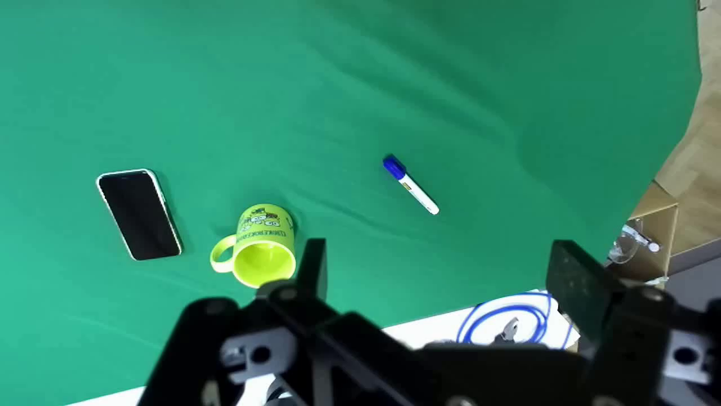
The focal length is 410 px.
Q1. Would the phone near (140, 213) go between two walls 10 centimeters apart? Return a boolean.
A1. true

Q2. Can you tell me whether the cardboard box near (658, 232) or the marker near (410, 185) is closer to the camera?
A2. the marker

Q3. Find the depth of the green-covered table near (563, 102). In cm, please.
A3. 62.7 centimeters

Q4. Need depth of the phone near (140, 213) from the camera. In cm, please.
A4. 59.5 centimeters

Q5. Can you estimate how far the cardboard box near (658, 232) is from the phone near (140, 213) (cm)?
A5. 151.4 centimeters

